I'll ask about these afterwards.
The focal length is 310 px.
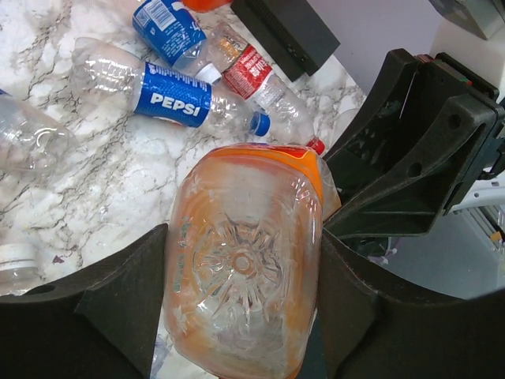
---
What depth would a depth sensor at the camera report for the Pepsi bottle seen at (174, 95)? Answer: 0.334 meters
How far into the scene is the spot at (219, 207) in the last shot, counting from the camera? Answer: 0.136 meters
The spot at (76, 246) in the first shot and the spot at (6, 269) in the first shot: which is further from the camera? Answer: the spot at (76, 246) in the first shot
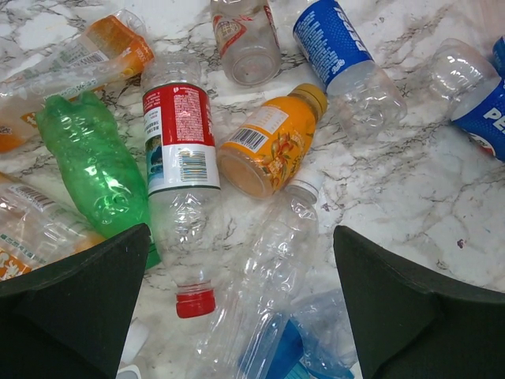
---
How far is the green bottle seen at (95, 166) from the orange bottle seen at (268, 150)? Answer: 0.140 meters
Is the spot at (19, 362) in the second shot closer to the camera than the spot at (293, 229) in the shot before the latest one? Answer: yes
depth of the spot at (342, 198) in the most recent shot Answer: 0.323 meters
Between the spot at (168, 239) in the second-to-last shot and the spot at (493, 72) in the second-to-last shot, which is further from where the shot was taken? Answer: the spot at (493, 72) in the second-to-last shot
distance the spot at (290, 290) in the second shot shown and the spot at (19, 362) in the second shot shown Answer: 0.252 meters
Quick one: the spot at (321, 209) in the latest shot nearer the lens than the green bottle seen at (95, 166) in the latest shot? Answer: no
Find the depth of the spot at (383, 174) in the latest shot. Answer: 0.333 meters
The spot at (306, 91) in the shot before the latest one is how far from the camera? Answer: 0.546 meters
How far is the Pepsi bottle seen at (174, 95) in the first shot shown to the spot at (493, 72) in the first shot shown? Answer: 0.278 meters
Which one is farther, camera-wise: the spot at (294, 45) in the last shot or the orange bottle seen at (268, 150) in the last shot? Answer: the spot at (294, 45) in the last shot
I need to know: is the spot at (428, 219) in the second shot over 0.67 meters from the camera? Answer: no
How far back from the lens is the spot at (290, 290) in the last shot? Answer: 0.299 meters
